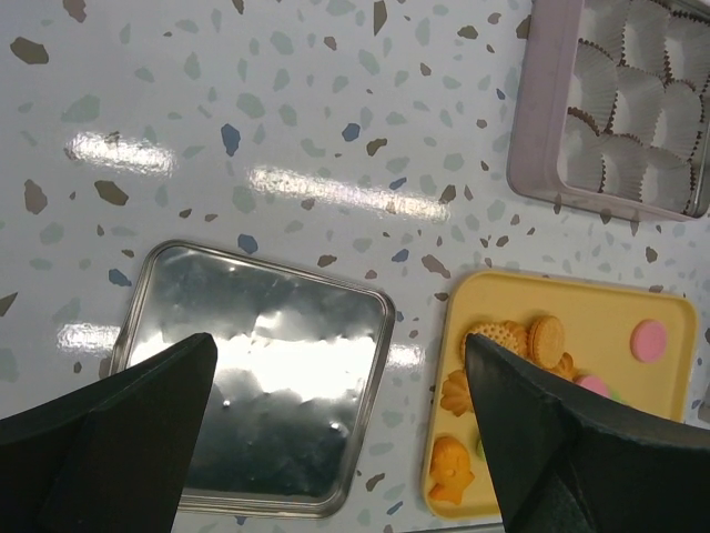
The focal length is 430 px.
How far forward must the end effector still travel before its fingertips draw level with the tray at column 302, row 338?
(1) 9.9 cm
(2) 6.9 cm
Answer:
1
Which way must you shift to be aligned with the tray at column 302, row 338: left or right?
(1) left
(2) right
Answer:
1
